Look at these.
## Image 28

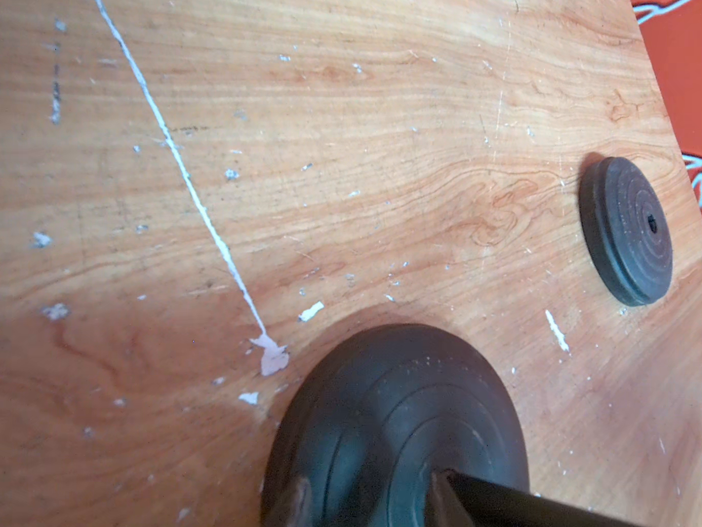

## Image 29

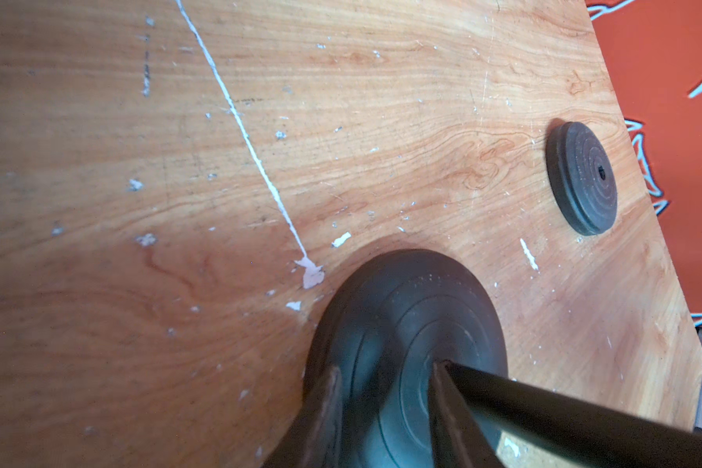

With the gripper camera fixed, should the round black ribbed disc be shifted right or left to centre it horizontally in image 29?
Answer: left
